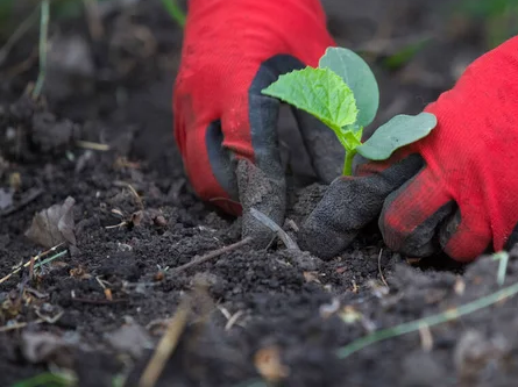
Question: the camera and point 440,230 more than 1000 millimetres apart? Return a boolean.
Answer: False

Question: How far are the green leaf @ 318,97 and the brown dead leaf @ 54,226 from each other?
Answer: 157 millimetres

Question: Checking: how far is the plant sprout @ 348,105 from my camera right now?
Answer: 578 millimetres

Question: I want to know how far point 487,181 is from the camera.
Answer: 568 millimetres

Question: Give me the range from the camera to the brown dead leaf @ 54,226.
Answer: 622 millimetres

